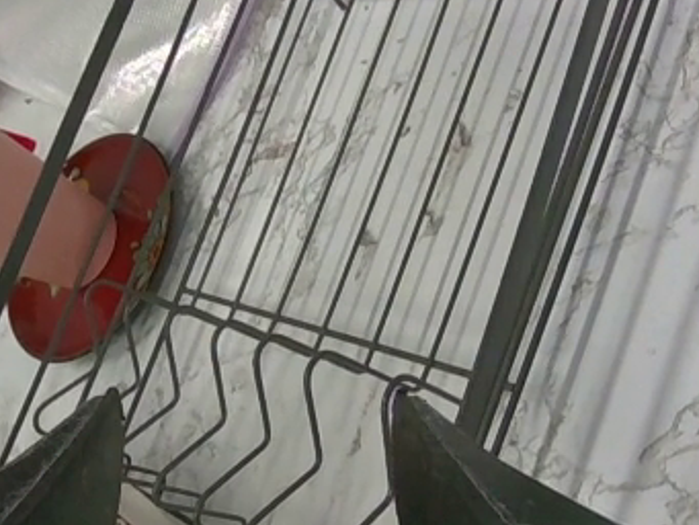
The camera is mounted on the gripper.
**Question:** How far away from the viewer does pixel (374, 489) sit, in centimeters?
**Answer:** Approximately 35.8 cm

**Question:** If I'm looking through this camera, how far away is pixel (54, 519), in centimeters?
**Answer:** Approximately 9.4 cm

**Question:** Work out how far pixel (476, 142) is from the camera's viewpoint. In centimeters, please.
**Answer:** Approximately 39.6 cm

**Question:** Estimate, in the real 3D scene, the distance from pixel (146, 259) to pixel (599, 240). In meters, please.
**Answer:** Approximately 0.267 m

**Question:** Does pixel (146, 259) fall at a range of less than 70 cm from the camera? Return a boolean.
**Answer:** True

